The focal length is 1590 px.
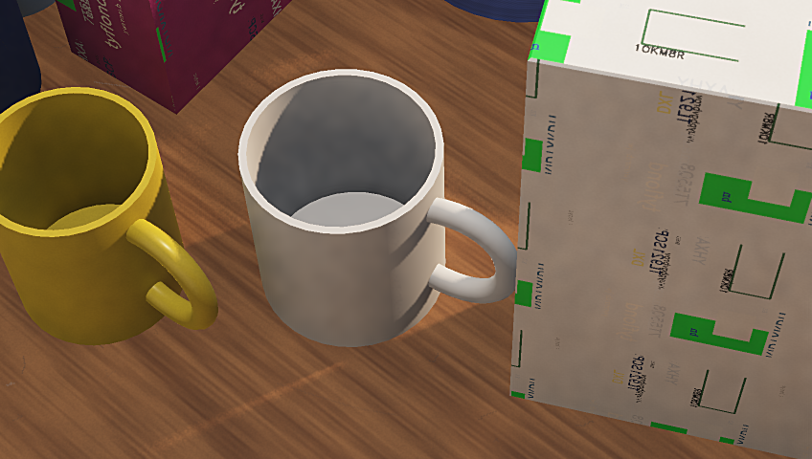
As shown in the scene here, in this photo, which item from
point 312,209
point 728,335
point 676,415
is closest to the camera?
point 728,335

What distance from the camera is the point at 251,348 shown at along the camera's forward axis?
641 mm

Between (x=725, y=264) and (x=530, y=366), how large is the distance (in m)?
0.113

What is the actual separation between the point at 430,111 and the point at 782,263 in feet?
0.517

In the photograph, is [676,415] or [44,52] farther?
[44,52]

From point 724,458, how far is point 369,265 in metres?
0.156

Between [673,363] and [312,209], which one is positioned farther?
[312,209]

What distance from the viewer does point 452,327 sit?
644 mm

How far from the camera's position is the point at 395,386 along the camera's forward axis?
0.630m

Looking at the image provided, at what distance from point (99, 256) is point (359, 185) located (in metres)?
0.128

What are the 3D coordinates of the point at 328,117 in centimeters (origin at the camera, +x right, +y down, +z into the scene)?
(-3.1, -4.5, 63.4)

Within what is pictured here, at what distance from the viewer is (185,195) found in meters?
0.685

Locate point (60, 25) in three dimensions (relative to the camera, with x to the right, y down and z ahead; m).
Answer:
(-0.161, -0.096, 0.741)

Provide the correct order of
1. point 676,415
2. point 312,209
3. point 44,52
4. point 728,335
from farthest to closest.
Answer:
point 44,52 → point 312,209 → point 676,415 → point 728,335

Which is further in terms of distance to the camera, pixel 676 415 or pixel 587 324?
pixel 676 415

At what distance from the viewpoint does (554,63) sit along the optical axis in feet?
1.489

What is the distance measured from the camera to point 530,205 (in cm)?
51.4

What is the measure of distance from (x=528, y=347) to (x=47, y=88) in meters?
0.268

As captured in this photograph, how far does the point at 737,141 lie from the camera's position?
460 mm

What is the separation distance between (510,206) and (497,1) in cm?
10.3

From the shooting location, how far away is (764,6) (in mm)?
463

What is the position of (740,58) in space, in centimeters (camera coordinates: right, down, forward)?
(9.5, -4.9, 45.3)

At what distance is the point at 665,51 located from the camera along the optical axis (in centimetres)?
45.5
